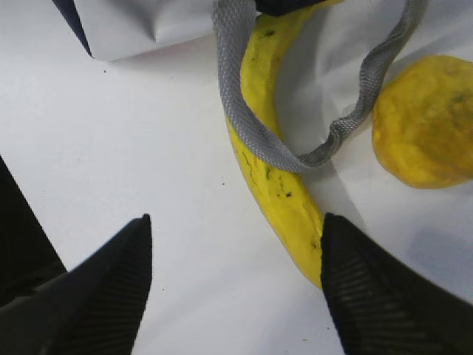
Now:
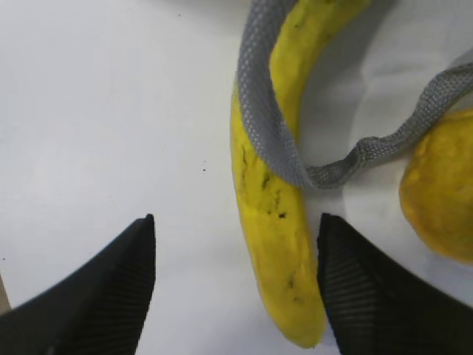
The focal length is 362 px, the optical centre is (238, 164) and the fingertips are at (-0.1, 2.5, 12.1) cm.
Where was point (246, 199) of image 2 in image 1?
[258, 190]
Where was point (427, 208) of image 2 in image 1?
[391, 154]
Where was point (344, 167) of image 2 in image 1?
[327, 147]
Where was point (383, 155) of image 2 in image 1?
[352, 128]
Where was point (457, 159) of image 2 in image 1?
[396, 112]
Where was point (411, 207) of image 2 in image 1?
[382, 158]
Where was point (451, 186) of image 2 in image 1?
[398, 132]
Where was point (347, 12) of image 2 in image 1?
[287, 38]
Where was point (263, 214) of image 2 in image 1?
[274, 197]
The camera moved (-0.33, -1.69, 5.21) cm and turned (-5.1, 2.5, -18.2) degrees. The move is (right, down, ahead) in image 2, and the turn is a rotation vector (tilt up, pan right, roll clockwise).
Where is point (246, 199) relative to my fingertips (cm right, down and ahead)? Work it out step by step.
Same point in image 1: (258, 190)
Lens distortion: small
Without the rotation = (258, 190) rotated by (5.1, -2.5, 18.2) degrees = (238, 161)
Parallax in y = 161 − 199 = -38 px
Pixels from centre = 161 − 164 = -3 px
Depth = (focal length × move down − pixels from centre × move ahead) ÷ parallax = (362 × (-1.69) − (-3) × 5.21) ÷ (-38) = (-611.78 − (-15.63)) ÷ (-38) = -596.15 ÷ (-38) = 15.7 cm
Right of the camera = (x − centre x) × depth ÷ focal length = (246 − 238) × 15.7 ÷ 362 = 0.3 cm
Down from the camera = (y − centre y) × depth ÷ focal length = (199 − 164) × 15.7 ÷ 362 = 1.5 cm
From the fingertips = (right, down, depth) − fingertips = (0.3, 1.5, 15.7) − (-0.1, 2.5, 12.1) = (0.4, -1.0, 3.6) cm
Is that point where the fingertips would close? no
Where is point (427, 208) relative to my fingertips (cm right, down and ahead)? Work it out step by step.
Same point in image 1: (391, 154)
Lens distortion: small
Without the rotation = (391, 154) rotated by (5.1, -2.5, 18.2) degrees = (374, 168)
Parallax in x = 374 − 427 = -53 px
Pixels from centre = 374 − 238 = 136 px
Depth = (focal length × move right − pixels from centre × move ahead) ÷ parallax = (362 × (-0.33) − 136 × 5.21) ÷ (-53) = (-119.46 − 708.56) ÷ (-53) = -828.02 ÷ (-53) = 15.6 cm
Right of the camera = (x − centre x) × depth ÷ focal length = (427 − 238) × 15.6 ÷ 362 = 8.1 cm
Down from the camera = (y − centre y) × depth ÷ focal length = (208 − 164) × 15.6 ÷ 362 = 1.9 cm
From the fingertips = (right, down, depth) − fingertips = (8.1, 1.9, 15.6) − (-0.1, 2.5, 12.1) = (8.2, -0.6, 3.5) cm
Is that point where the fingertips would close? no
